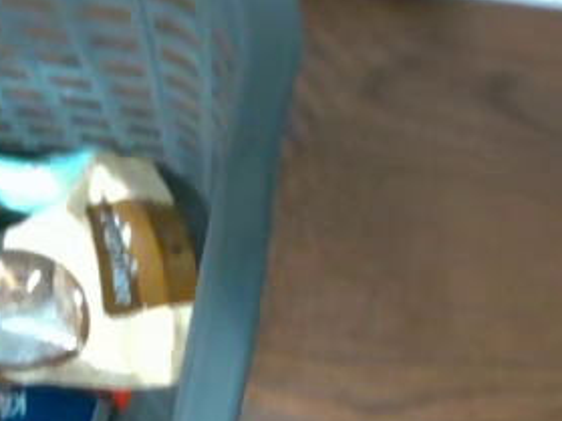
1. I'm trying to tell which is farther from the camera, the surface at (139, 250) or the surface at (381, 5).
The surface at (381, 5).
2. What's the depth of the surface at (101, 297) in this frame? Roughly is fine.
38cm.
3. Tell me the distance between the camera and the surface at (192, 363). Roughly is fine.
19cm.
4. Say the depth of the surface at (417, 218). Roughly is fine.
50cm.
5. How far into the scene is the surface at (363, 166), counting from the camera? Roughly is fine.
51cm.
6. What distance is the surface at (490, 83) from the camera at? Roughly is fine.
53cm.
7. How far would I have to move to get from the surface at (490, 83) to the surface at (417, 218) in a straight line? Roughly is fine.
13cm.
